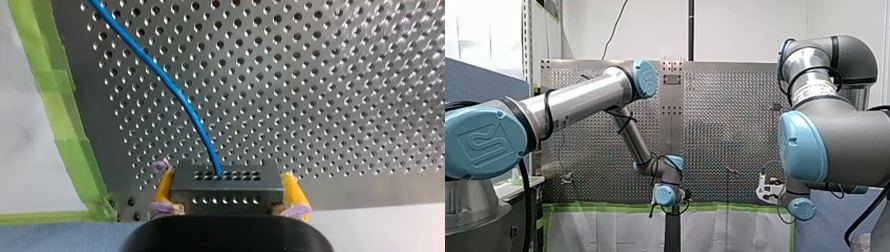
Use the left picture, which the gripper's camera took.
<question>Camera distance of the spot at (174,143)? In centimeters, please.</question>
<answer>About 40 centimeters from the camera.</answer>
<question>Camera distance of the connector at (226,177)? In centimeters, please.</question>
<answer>About 13 centimeters from the camera.</answer>
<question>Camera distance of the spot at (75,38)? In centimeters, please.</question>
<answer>About 33 centimeters from the camera.</answer>
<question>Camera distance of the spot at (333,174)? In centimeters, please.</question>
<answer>About 43 centimeters from the camera.</answer>
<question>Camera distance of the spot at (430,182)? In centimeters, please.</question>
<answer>About 43 centimeters from the camera.</answer>
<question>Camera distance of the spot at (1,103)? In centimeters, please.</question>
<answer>About 38 centimeters from the camera.</answer>
